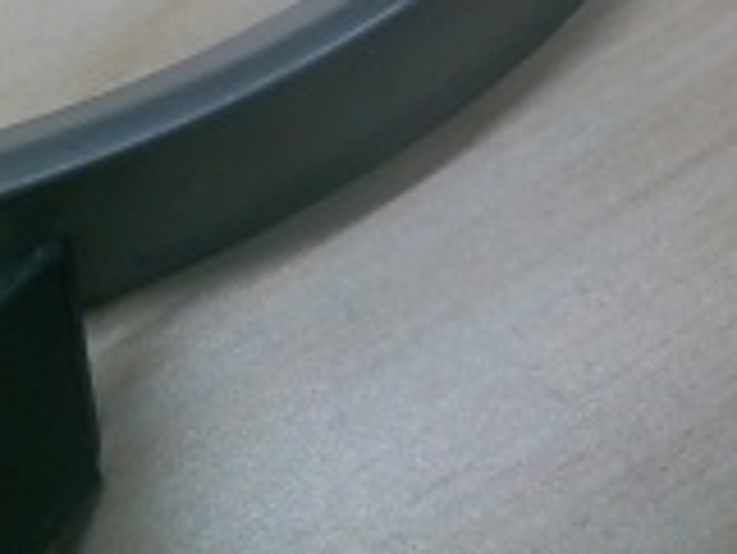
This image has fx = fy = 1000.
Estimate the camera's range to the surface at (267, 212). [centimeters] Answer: 10.8
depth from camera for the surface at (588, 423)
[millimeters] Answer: 99
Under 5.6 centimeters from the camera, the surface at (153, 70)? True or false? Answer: False
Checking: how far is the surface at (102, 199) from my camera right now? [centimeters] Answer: 9.5
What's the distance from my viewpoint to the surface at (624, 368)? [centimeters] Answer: 10.1
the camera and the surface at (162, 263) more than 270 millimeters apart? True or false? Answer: False
